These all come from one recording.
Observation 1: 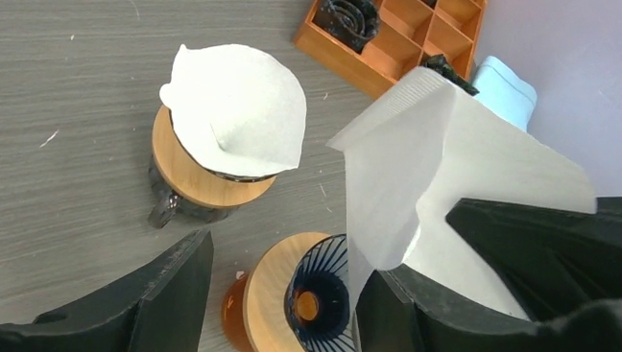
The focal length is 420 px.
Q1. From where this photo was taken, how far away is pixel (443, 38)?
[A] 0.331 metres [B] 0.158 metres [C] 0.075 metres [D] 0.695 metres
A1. D

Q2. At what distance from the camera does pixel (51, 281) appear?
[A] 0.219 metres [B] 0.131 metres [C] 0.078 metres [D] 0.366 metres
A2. D

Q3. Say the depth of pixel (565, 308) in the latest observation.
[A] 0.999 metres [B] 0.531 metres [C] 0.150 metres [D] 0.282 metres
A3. C

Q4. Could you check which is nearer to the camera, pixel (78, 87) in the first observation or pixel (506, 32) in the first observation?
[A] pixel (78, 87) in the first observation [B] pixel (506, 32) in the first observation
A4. A

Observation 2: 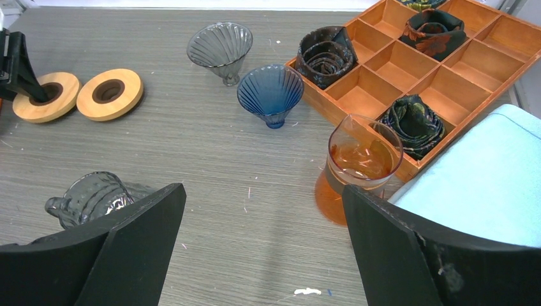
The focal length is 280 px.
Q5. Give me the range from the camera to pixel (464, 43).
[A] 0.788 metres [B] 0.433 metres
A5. B

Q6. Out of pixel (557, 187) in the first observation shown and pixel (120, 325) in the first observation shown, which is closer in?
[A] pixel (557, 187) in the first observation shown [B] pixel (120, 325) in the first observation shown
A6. B

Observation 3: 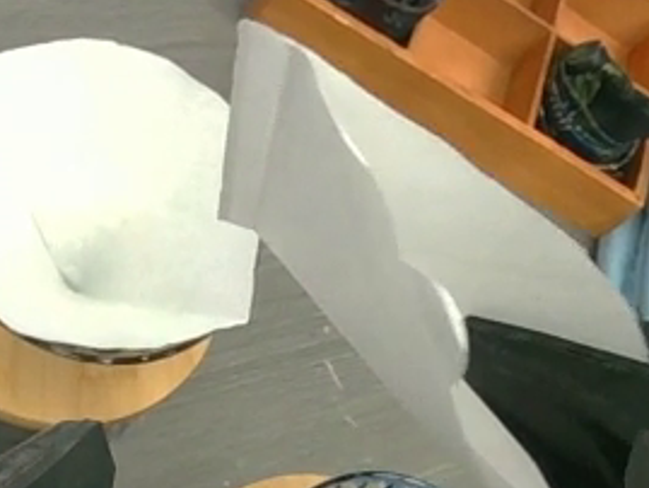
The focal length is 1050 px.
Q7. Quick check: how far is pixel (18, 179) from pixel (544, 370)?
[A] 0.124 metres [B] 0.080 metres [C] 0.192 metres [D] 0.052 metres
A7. C

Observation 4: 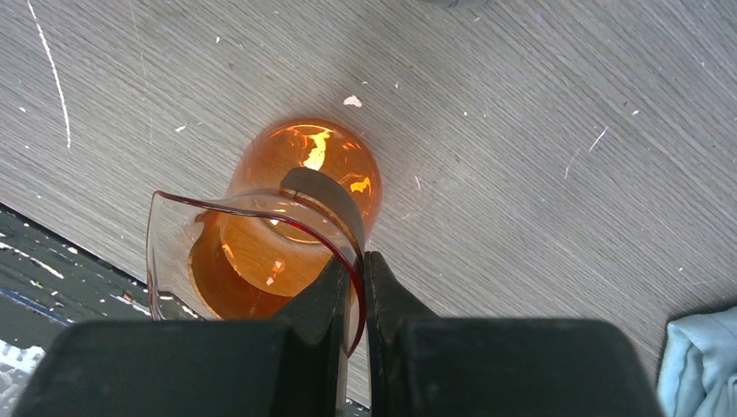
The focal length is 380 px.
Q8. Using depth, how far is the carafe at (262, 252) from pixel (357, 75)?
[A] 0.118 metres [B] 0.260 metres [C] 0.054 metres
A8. A

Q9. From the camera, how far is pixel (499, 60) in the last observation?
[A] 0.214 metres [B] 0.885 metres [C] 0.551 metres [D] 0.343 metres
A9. A

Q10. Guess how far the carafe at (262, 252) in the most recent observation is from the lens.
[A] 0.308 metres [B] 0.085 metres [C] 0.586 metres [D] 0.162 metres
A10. D

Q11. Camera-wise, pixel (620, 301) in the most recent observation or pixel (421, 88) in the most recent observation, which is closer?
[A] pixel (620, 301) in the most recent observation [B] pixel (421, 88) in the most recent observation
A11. B

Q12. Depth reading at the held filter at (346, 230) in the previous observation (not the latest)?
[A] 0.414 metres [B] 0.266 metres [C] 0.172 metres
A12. C

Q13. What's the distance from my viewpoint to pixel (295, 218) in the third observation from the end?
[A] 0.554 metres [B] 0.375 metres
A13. B

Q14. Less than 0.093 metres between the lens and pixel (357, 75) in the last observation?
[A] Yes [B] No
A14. B

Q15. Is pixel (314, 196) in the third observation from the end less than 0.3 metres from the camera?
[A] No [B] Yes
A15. A

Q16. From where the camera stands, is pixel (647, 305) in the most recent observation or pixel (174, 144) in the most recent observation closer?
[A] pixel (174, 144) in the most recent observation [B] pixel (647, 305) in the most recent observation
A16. A

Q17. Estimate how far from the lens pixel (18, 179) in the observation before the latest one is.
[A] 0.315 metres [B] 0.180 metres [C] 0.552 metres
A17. A

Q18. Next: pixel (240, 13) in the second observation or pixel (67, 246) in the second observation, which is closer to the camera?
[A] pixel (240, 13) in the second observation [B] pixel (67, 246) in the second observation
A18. B

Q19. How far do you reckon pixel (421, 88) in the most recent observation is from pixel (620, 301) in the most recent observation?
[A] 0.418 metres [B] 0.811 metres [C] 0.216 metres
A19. C

